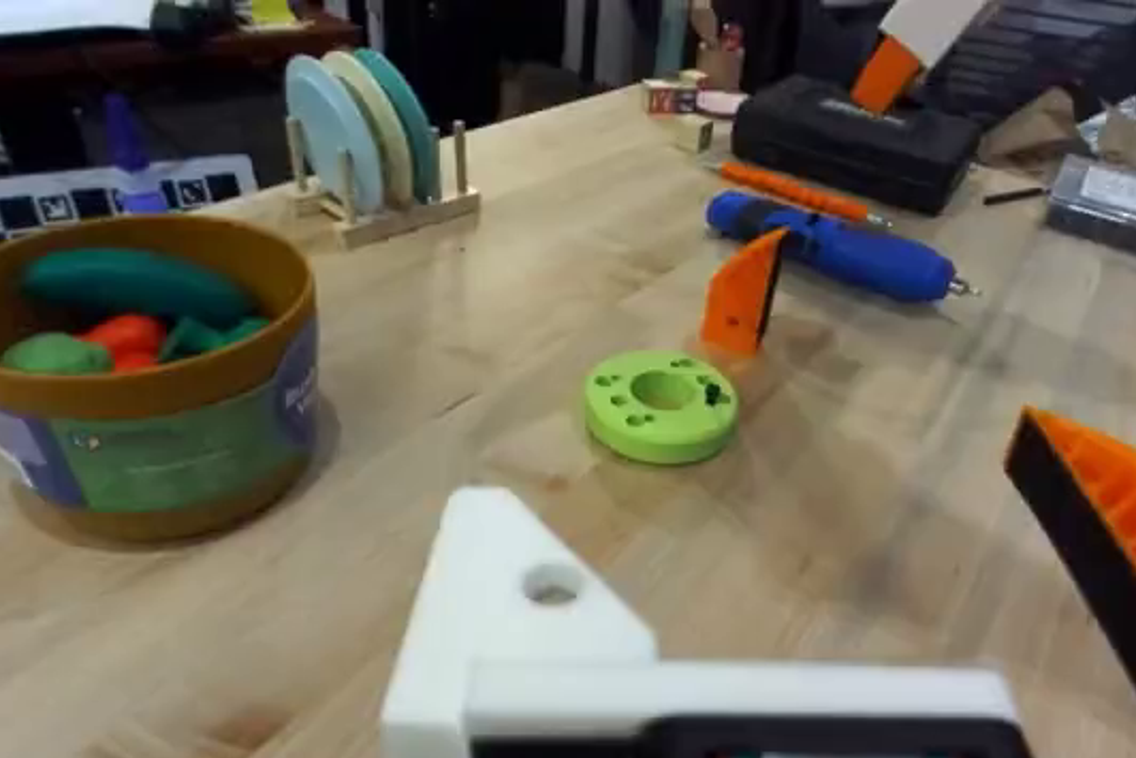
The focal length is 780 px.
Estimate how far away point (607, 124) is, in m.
0.873
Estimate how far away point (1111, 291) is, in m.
0.681
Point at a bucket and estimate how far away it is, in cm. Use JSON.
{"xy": [156, 451], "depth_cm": 30.6}
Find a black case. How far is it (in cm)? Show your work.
Pixel: (891, 156)
Edges: (739, 113), (965, 171)
Size in the image = √((965 - 739)² + (171 - 113)²) = 233 px
Real size ≈ 23.1 cm
Depth = focal length · real size / size in the image = 780 · 23.1 / 233 = 77.3 cm
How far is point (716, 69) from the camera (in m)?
0.974
